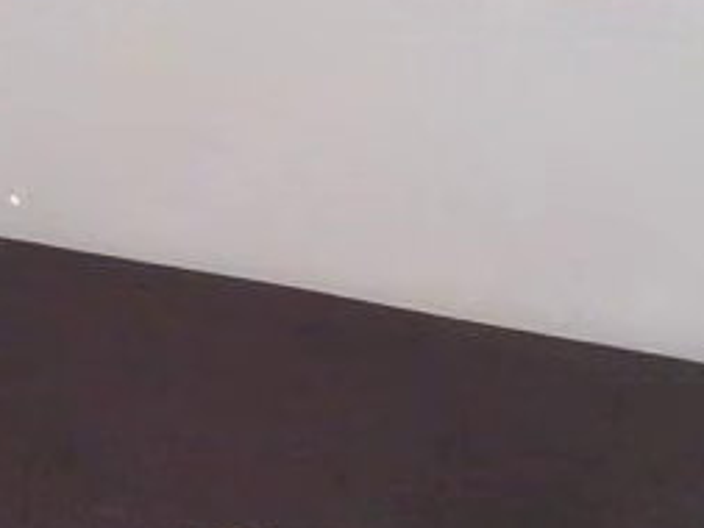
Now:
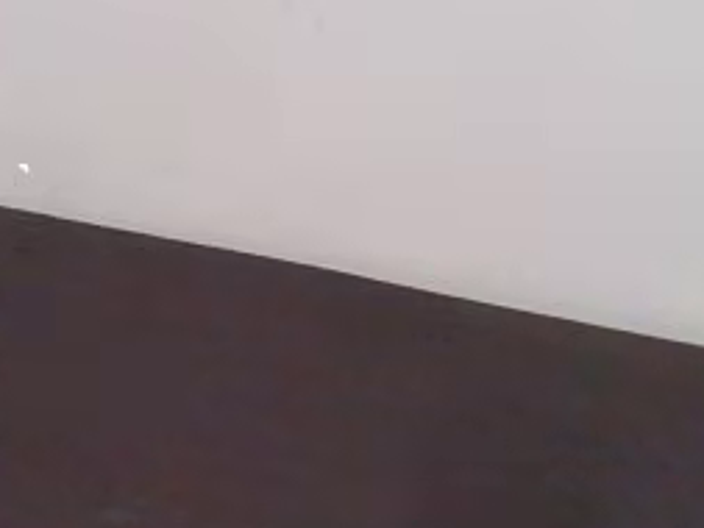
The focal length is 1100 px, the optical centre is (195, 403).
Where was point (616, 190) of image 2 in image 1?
[561, 209]
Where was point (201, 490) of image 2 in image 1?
[185, 487]
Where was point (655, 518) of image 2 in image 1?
[599, 503]
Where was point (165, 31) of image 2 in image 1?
[145, 70]
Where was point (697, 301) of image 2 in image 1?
[639, 310]
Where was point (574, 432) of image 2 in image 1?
[527, 429]
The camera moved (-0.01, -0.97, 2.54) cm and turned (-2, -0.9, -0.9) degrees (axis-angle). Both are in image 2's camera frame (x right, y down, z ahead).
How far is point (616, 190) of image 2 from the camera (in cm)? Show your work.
Same point in image 1: (561, 209)
Lens distortion: small
With the camera's turn undone = (561, 209) rotated by (2, 0.9, 0.9) degrees = (586, 174)
Disparity in x = 586 − 616 = -30 px
Pixels from centre = 586 − 195 = 391 px
Depth = (focal length × move right − pixels from centre × move ahead) / disparity = (1100 × (-0.01) − 391 × 2.54) / (-30) = (-11 − 993.14) / (-30) = -1004.14 / (-30) = 33.5 cm
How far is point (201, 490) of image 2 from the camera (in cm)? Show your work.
Same point in image 1: (185, 487)
Lens distortion: small
With the camera's turn undone = (185, 487) rotated by (2, 0.9, 0.9) degrees = (201, 448)
Disparity in y = 448 − 490 = -42 px
Pixels from centre = 448 − 403 = 45 px
Depth = (focal length × move down − pixels from centre × move ahead) / disparity = (1100 × (-0.97) − 45 × 2.54) / (-42) = (-1067 − 114.3) / (-42) = -1181.3 / (-42) = 28.1 cm
